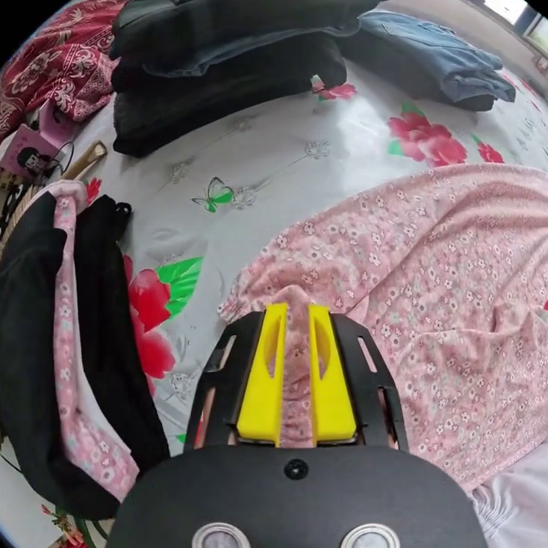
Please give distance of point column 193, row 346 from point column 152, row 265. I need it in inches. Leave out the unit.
4.2
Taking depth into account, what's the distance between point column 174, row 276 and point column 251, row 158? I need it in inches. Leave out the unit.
6.5
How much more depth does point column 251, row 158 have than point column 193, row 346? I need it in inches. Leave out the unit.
1.5
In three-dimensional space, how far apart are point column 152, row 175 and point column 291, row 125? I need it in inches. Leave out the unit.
7.8
